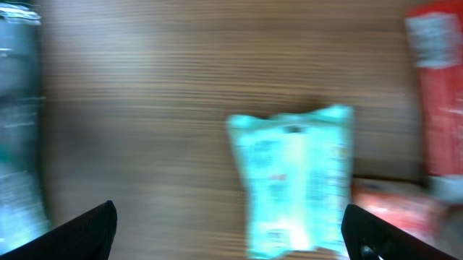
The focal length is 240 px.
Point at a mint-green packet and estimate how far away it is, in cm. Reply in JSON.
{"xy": [293, 146], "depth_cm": 15.8}
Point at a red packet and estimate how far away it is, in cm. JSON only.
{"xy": [435, 19], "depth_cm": 14.6}
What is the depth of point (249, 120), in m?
0.182
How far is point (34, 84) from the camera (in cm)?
19.8
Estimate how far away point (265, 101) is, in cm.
18.3
